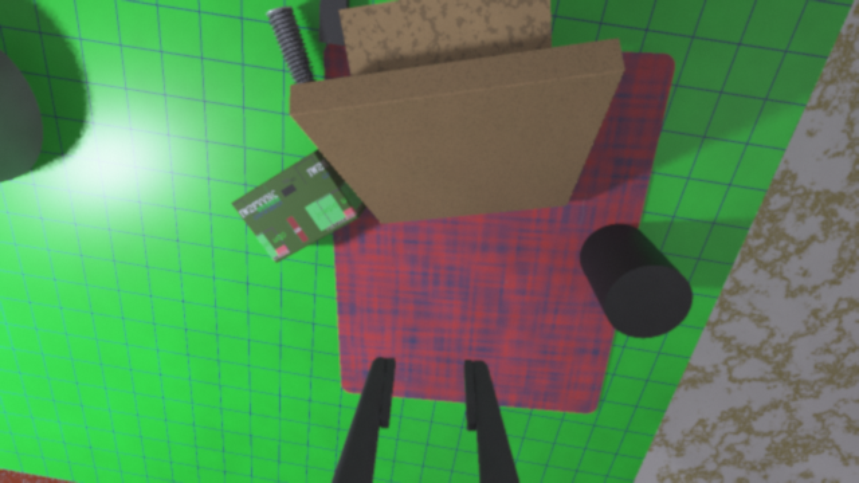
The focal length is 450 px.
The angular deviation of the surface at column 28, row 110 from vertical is 0 degrees.
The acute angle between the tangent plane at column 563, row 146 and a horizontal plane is 52 degrees.
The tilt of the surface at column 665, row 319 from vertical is 90 degrees.
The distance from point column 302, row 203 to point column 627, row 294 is 7.8 in.
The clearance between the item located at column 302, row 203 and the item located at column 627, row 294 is 5.9 in.
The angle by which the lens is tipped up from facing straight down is 23 degrees.
